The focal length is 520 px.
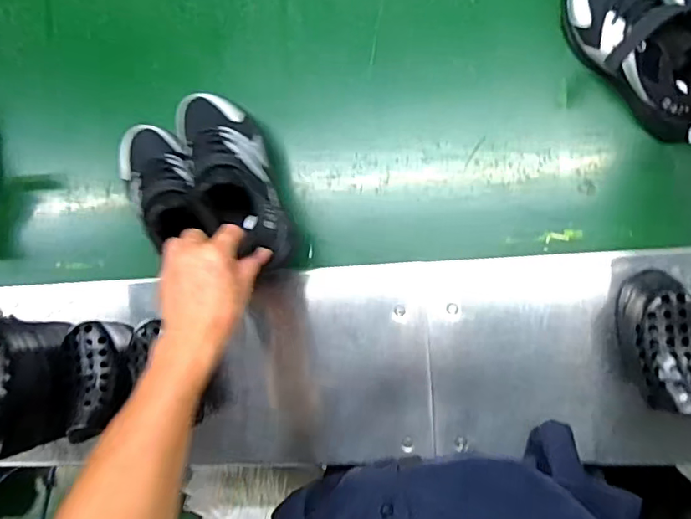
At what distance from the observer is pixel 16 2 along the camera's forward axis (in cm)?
73.2

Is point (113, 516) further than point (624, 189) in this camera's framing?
No

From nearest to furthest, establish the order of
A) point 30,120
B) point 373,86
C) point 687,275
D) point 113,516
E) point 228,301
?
point 113,516 < point 228,301 < point 687,275 < point 373,86 < point 30,120

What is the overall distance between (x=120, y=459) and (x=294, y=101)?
46.8 cm

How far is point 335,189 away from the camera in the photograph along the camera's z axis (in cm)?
66.1

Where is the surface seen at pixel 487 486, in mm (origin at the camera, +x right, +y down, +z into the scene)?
(105, 168, 385)

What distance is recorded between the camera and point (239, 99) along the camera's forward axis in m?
0.684

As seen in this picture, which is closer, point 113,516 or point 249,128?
point 113,516

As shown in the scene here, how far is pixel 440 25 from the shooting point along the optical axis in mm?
638

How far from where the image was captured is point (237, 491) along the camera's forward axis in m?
1.202

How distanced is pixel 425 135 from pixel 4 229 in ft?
2.000

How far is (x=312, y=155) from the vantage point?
0.671 m

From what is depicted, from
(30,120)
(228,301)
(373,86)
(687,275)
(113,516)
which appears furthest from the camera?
(30,120)

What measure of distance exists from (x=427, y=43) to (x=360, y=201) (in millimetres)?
210

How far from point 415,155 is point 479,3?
0.196m

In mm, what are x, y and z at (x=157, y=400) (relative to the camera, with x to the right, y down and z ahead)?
(-152, 114, 423)

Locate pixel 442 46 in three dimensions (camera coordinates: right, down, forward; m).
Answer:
(0.120, -0.261, 0.640)

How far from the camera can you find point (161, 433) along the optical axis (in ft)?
1.338

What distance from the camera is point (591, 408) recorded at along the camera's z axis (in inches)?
23.20

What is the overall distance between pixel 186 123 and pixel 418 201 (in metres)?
0.290

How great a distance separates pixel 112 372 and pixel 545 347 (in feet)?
1.609

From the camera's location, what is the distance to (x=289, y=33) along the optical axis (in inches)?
26.67
